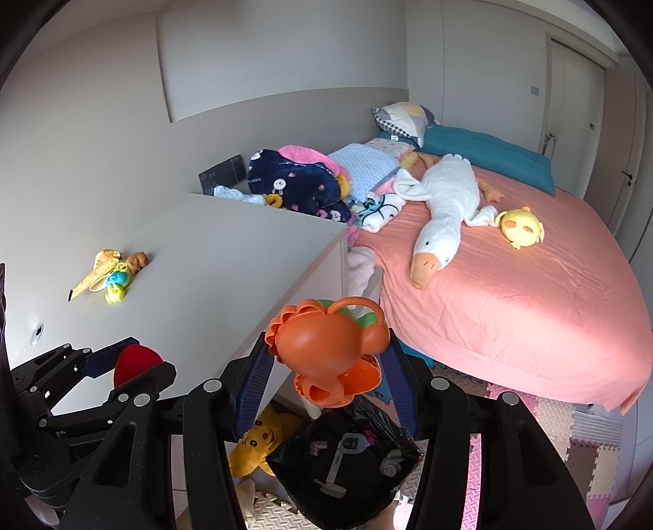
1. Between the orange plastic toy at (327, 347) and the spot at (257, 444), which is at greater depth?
the spot at (257, 444)
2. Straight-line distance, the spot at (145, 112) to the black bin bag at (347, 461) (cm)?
119.4 cm
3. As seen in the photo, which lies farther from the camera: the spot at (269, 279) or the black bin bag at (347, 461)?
the black bin bag at (347, 461)
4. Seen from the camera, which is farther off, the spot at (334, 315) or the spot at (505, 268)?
the spot at (505, 268)
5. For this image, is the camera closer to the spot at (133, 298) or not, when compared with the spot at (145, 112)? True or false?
true
